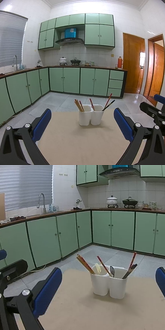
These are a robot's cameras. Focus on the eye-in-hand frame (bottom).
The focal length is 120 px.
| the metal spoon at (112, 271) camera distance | 0.44 meters |
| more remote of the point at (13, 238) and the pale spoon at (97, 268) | the point at (13, 238) |
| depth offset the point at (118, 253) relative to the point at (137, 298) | 1.54 meters |
